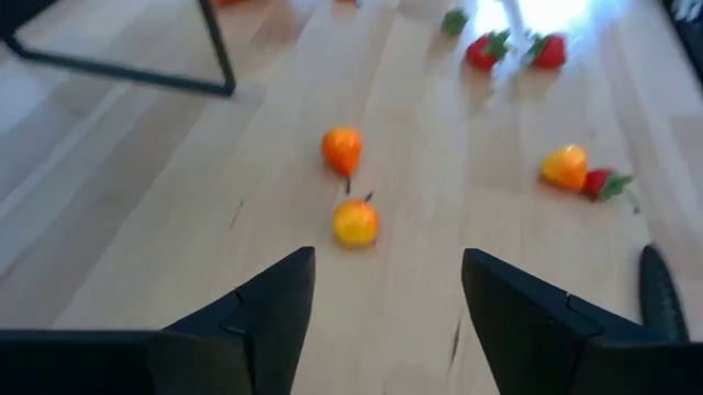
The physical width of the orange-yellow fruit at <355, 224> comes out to 3 cm.
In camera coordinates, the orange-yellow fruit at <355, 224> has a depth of 23 cm.
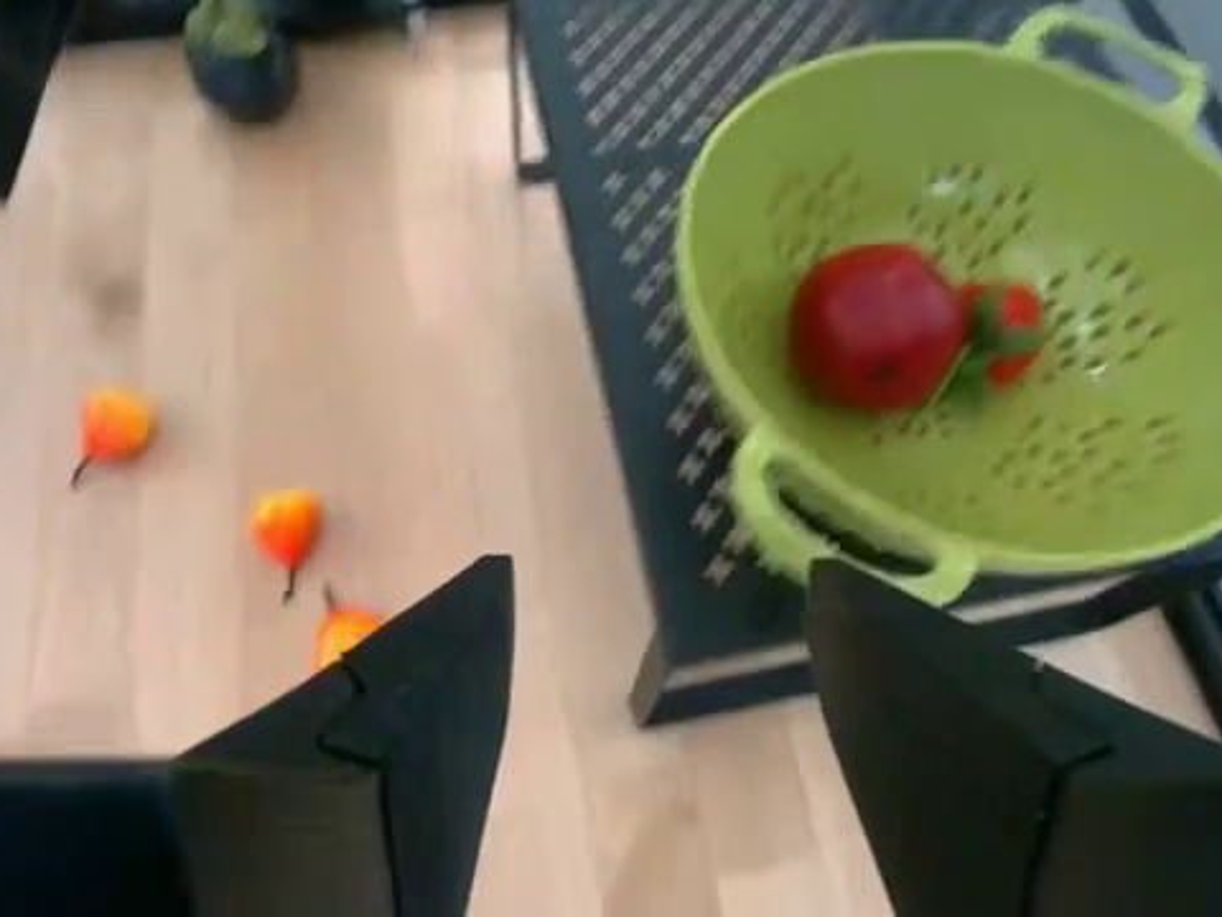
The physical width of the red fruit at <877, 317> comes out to 5 cm.
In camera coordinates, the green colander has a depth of 24 cm.
